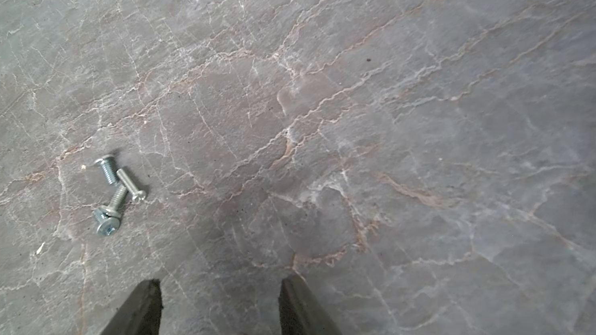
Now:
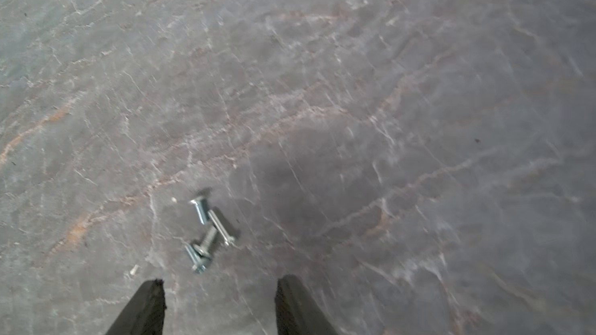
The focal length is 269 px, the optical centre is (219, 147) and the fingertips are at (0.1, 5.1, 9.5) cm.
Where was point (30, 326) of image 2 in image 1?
out of view
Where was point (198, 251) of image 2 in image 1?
[105, 211]
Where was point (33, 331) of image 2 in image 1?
out of view
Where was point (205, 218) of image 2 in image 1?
[113, 178]
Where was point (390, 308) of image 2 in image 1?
[299, 232]
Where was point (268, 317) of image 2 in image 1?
[181, 267]
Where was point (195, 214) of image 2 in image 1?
[103, 176]
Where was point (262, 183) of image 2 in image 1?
[172, 134]
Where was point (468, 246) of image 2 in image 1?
[366, 158]
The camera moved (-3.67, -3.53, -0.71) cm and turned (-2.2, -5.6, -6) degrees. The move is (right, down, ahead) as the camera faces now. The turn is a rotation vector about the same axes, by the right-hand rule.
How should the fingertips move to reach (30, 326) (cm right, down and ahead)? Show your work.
Same point in image 1: out of view, so can't triangulate
Depth by eye ≈ 18.1 cm
Right of the camera ≈ -12.7 cm
Down from the camera ≈ 11.3 cm
Offset = (right, down, depth) - fingertips = (-12.7, 11.3, 18.1) - (0.1, 5.1, 9.5) = (-12.8, 6.2, 8.6) cm
If I closed now, would that point be between the fingertips? no
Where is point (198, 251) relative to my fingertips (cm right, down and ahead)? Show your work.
Same point in image 1: (105, 211)
Lens distortion: small
Without the rotation = (105, 211) rotated by (2.2, 5.6, 6) degrees = (130, 188)
Parallax in x = 130 - 198 = -68 px
Pixels from centre = 130 - 219 = -89 px
Depth = (focal length · move right - pixels from centre · move ahead) / parallax = (269 · (-3.67) - (-89) · (-0.71)) / (-68) = (-987.23 - 63.19) / (-68) = -1050.42 / (-68) = 15.4 cm
Right of the camera ≈ -1.2 cm
Down from the camera ≈ 5.6 cm
Offset = (right, down, depth) - fingertips = (-1.2, 5.6, 15.4) - (0.1, 5.1, 9.5) = (-1.3, 0.5, 5.9) cm
If I closed now, would that point be between the fingertips? no
